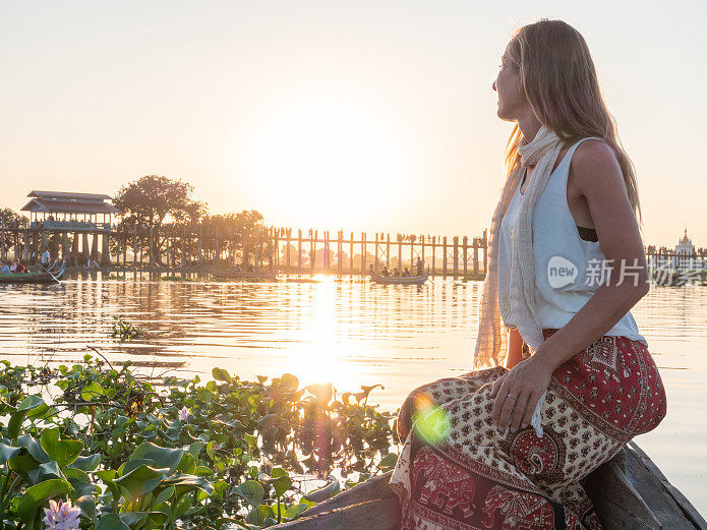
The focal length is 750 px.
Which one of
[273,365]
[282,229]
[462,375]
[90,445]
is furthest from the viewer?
[282,229]

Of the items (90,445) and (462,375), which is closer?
(462,375)

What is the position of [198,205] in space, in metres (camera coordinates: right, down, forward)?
(-13.23, -5.04, 64.53)

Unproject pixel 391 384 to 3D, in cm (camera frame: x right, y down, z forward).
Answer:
(32, 103, 646)

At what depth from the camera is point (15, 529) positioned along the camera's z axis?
1776 millimetres

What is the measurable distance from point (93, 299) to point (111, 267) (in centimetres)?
3424

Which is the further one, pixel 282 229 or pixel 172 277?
pixel 282 229

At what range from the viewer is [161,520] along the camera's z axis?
1814 mm

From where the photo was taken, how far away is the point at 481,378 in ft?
6.89

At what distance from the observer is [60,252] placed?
62180 millimetres

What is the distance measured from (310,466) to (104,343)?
5685 mm

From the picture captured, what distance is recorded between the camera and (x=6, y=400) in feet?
13.9

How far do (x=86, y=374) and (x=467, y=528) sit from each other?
3.62m

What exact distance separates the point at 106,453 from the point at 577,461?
2499 millimetres

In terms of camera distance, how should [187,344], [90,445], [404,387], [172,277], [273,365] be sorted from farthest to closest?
[172,277]
[187,344]
[273,365]
[404,387]
[90,445]

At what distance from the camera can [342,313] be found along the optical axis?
1571 cm

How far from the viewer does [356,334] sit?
11125mm

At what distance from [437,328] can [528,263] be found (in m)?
10.3

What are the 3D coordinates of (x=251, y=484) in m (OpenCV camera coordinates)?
(-0.29, 0.63, 2.17)

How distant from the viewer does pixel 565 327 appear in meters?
1.82

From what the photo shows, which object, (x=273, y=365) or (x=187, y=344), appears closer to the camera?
(x=273, y=365)

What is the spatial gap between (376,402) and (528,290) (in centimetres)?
374

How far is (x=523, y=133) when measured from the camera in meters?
2.18
